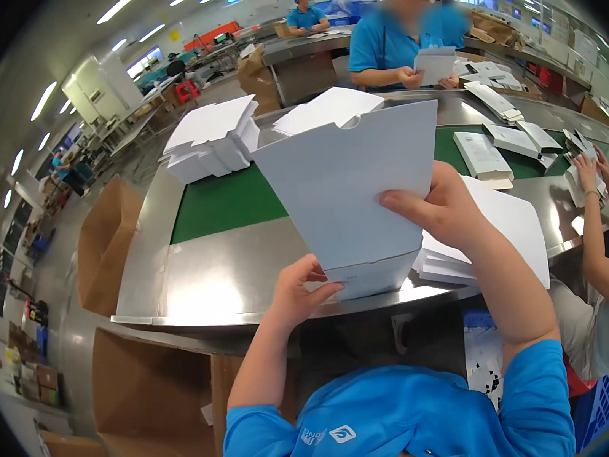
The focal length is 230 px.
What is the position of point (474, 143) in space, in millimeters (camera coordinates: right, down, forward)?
(478, -252, 500)

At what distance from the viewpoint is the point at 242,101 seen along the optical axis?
0.58 metres

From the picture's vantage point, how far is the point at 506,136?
45.0 cm

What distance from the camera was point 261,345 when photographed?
0.990 feet

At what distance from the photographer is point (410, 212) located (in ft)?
0.55

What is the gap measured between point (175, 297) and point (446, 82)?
3.344ft

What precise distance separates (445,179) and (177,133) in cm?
75.8

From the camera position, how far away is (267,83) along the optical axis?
185.5 cm

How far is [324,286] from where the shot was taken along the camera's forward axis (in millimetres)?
307

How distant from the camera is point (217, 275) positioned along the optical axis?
0.53 meters

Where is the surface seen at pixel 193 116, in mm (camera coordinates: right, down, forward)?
(-370, -375, 648)

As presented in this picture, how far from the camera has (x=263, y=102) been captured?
1948 mm

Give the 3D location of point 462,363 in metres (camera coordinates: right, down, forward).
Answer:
(0.402, 0.340, 0.419)

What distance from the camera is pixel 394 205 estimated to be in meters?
0.17
